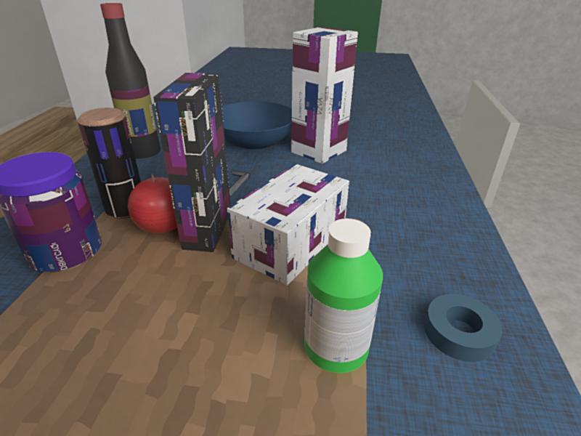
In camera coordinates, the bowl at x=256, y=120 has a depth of 78 cm.
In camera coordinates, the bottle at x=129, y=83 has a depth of 61 cm.
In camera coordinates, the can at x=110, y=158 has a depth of 47 cm.
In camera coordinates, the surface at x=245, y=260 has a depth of 44 cm.
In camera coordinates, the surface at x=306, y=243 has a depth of 42 cm.
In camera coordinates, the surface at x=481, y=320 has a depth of 36 cm.
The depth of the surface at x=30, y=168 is 39 cm.
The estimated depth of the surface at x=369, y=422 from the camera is 30 cm.
